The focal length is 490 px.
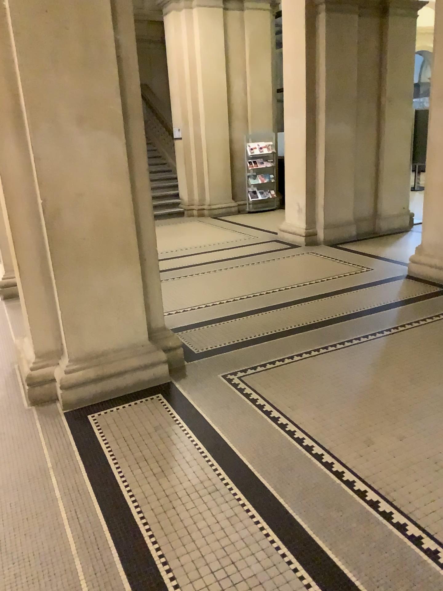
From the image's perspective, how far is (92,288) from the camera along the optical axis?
3090 millimetres

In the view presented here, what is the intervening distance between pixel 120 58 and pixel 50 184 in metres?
0.89

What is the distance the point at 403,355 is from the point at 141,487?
2.11 m

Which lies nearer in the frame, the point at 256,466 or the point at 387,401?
the point at 256,466

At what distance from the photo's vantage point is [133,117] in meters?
3.00

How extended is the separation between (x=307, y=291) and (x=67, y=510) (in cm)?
332

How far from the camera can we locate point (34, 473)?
98.4 inches

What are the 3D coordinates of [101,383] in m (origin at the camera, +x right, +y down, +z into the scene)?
(-0.77, 0.61, 3.16)

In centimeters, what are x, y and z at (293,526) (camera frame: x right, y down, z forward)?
(30, 99, 204)

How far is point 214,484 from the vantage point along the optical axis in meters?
2.33

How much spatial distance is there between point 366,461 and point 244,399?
884mm

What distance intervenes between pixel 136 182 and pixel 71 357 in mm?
1206

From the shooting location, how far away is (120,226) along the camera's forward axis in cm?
307

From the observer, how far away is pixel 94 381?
3.16m

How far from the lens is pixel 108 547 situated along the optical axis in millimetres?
2004

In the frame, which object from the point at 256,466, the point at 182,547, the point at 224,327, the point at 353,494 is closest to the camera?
the point at 182,547

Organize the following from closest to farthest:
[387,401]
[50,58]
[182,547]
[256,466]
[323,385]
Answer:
1. [182,547]
2. [256,466]
3. [50,58]
4. [387,401]
5. [323,385]

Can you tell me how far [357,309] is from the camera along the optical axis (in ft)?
14.6

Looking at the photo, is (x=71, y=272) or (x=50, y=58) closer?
(x=50, y=58)

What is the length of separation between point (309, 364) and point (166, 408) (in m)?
1.08

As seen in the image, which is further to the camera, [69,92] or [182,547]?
[69,92]

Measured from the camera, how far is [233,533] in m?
2.03

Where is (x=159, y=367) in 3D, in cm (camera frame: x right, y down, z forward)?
(-41, 53, 331)
